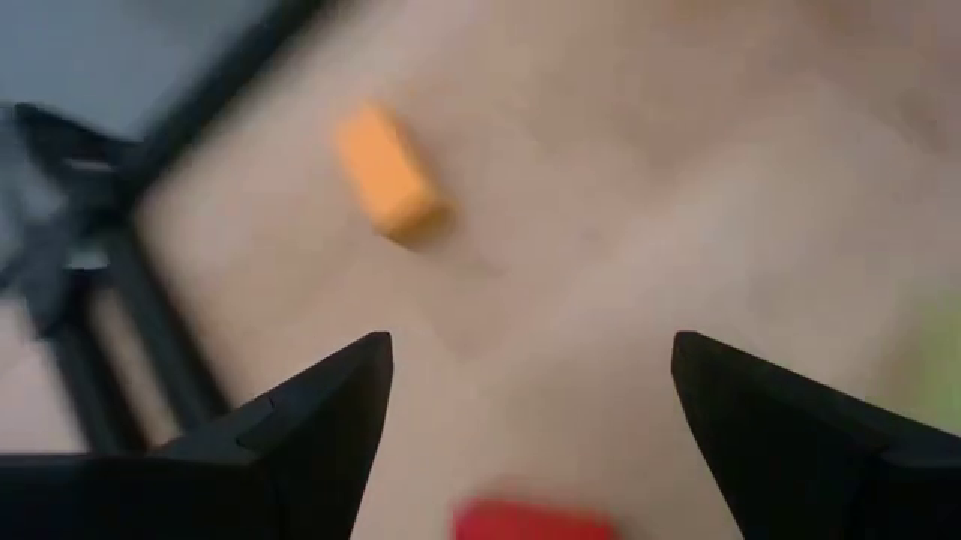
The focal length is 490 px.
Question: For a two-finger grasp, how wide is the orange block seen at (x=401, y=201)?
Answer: 3.1 cm

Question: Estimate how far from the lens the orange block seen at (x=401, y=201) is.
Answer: 21.2 cm

